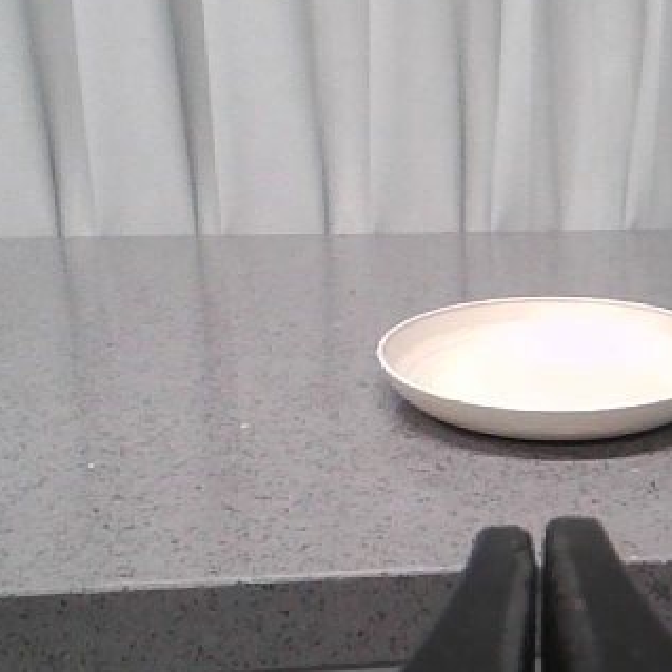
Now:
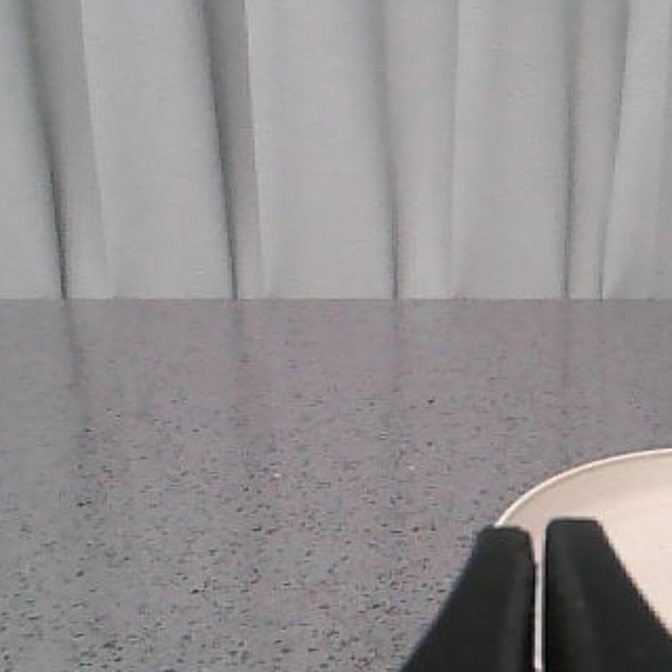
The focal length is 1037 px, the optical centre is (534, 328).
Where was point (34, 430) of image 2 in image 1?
[63, 312]
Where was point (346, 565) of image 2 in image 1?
[292, 369]
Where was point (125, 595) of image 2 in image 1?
[149, 385]
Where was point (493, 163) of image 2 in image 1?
[401, 126]
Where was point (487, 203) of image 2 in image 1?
[397, 157]
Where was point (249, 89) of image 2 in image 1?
[207, 69]
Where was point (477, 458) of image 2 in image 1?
[383, 320]
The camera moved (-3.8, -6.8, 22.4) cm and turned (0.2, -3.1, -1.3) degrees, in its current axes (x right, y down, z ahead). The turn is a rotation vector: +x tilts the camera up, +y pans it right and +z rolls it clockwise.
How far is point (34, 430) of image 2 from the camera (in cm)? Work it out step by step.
Same point in image 1: (63, 312)
Lens distortion: small
Corrected for the turn = (63, 312) rotated by (-0.2, 3.1, 1.3) degrees = (130, 306)
Shift in y = 306 − 430 = -124 px
Pixels from centre = 306 − 328 = -22 px
Depth = (focal length × move down − pixels from centre × move ahead) / shift = (1037 × (-6.8) − (-22) × 22.4) / (-124) = (-7051.6 − (-492.8)) / (-124) = -6558.8 / (-124) = 52.9 cm
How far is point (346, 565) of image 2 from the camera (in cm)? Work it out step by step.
Same point in image 1: (292, 369)
Lens distortion: small
Corrected for the turn = (292, 369) rotated by (-0.2, 3.1, 1.3) degrees = (350, 367)
Shift in y = 367 − 565 = -198 px
Pixels from centre = 367 − 328 = 39 px
Depth = (focal length × move down − pixels from centre × move ahead) / shift = (1037 × (-6.8) − 39 × 22.4) / (-198) = (-7051.6 − 873.6) / (-198) = -7925.2 / (-198) = 40.0 cm
